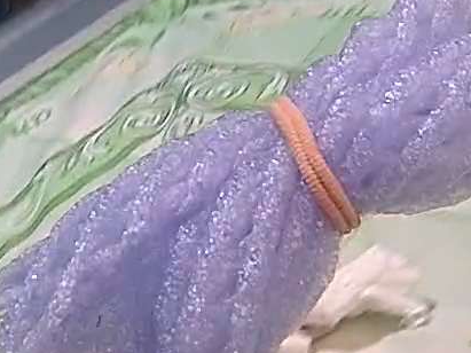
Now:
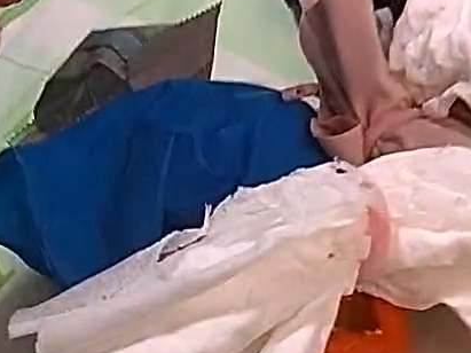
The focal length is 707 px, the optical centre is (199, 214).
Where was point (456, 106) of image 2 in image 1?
hidden
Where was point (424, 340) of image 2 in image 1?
out of view
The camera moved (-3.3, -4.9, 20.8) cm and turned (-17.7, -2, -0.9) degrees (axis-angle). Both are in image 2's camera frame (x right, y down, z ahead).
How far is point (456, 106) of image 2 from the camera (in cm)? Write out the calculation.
Match in image 1: hidden, so can't triangulate
Depth ≈ 19.3 cm
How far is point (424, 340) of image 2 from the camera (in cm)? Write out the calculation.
Match in image 1: out of view, so can't triangulate
Depth ≈ 17.7 cm
